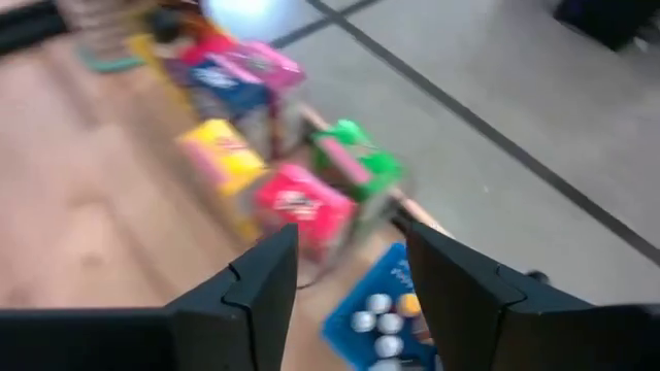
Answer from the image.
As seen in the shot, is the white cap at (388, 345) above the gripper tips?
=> No.
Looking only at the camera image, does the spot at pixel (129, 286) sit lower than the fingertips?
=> Yes.
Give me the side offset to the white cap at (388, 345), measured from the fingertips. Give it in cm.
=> Close to 4.2 cm to the right.
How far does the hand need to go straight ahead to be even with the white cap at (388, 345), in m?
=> About 0.135 m, forward only.
